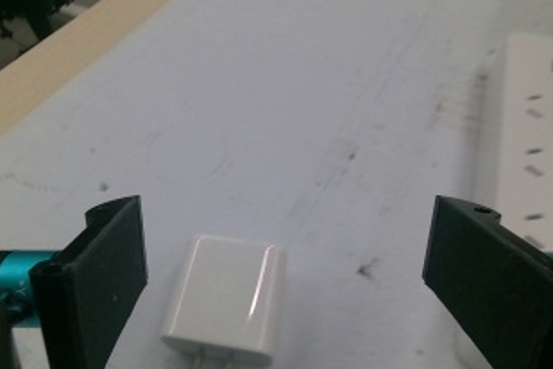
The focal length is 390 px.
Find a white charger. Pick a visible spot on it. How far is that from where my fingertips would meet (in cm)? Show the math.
Where the fingertips would meet: pixel (283, 240), depth ≈ 11.4 cm
White charger: pixel (226, 298), depth ≈ 16.3 cm
Forward = object depth − fingertip depth = 16.3 − 11.4 = 4.9 cm
Right of the fingertips ≈ -2.0 cm
Down from the fingertips ≈ 2.7 cm
Straight-line distance = √(forward² + right² + down²) = √(4.9² + (-2.0)² + 2.7²) = 5.9 cm
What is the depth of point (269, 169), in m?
0.234
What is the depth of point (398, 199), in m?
0.218
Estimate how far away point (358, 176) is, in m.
0.228
